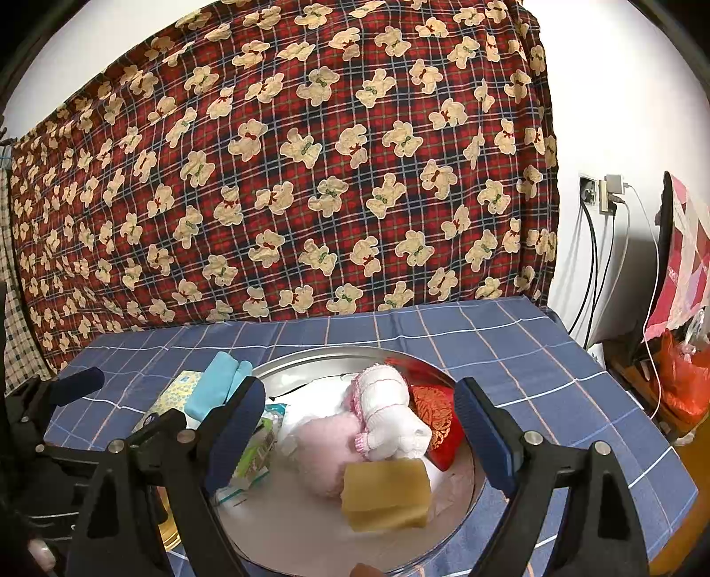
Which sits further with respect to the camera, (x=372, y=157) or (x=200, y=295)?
(x=200, y=295)

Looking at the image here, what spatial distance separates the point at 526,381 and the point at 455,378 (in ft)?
0.349

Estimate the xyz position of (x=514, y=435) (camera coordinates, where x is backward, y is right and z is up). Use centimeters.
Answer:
(-7.1, 5.1, -4.2)

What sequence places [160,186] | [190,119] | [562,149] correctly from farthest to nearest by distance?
[562,149] > [160,186] > [190,119]

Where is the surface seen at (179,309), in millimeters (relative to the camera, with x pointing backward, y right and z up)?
(-521, -404, -8)

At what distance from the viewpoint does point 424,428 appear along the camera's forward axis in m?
0.199

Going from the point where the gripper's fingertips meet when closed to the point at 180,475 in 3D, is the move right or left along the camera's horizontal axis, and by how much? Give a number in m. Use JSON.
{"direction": "left", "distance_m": 0.049}

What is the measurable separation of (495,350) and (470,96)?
474 millimetres

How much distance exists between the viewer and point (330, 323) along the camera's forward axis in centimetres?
52.7

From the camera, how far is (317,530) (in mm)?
173

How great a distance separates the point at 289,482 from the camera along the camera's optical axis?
8.54 inches

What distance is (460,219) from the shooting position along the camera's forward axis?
485mm

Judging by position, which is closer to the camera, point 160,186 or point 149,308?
point 160,186

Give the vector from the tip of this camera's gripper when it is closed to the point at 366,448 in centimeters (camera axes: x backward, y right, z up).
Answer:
(-6.2, 0.5, -7.4)

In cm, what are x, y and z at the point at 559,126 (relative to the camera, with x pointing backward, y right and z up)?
(-40.3, 47.5, 42.3)

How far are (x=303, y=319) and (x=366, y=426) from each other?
14.16 inches

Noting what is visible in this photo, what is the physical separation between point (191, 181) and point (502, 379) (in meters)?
0.614

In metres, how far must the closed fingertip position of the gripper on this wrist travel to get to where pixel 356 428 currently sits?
0.124

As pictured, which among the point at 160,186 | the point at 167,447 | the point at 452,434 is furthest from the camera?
the point at 160,186

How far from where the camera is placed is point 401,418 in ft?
0.664

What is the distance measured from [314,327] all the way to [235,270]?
194 mm

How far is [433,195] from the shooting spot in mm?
467

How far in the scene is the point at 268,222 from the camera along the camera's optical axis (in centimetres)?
46.2

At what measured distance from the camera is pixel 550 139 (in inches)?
14.86

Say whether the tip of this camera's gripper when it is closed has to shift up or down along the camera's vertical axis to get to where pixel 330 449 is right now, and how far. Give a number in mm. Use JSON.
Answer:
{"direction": "down", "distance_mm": 85}

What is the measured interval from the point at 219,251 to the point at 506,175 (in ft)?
1.951

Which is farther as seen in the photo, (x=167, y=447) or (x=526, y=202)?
(x=526, y=202)
